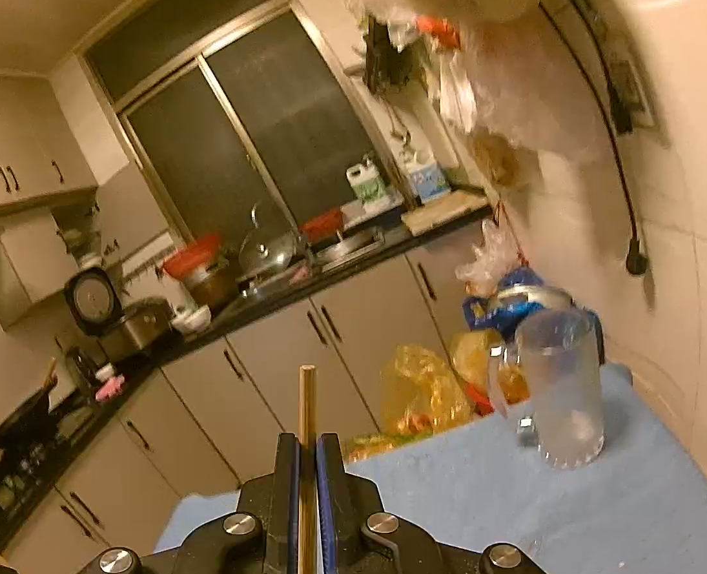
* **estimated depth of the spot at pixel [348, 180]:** 190.9 cm.
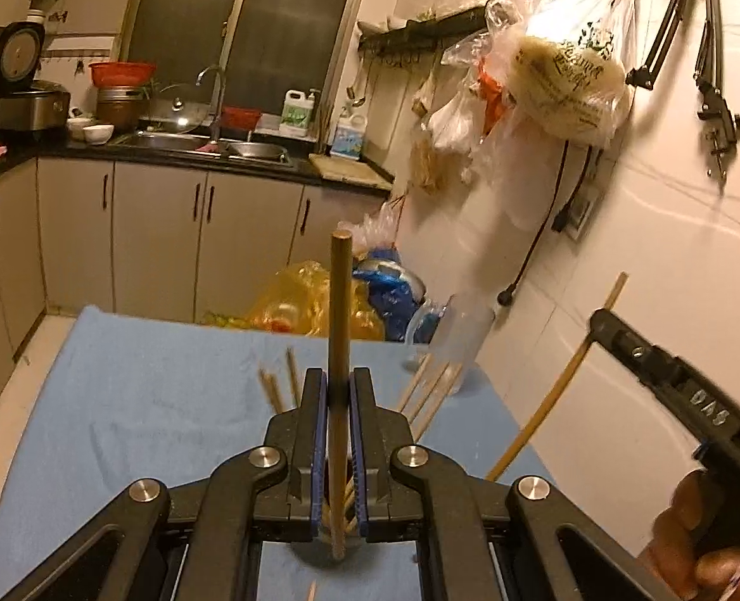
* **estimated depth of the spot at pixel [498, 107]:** 78.8 cm.
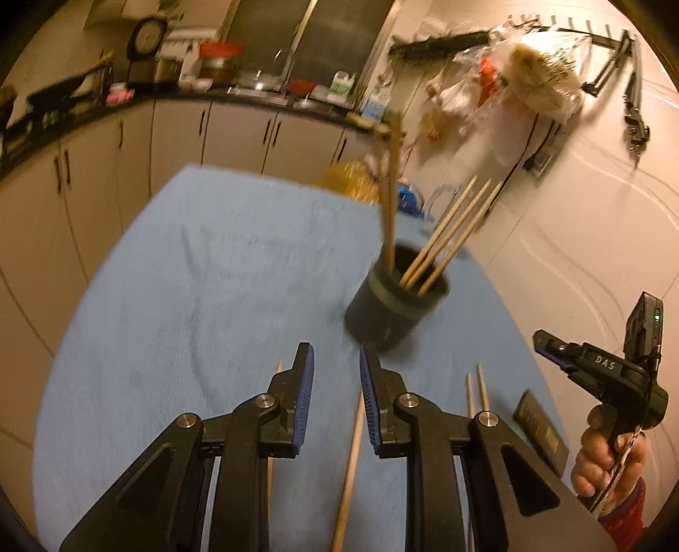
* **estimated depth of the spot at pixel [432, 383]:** 28.4 cm.
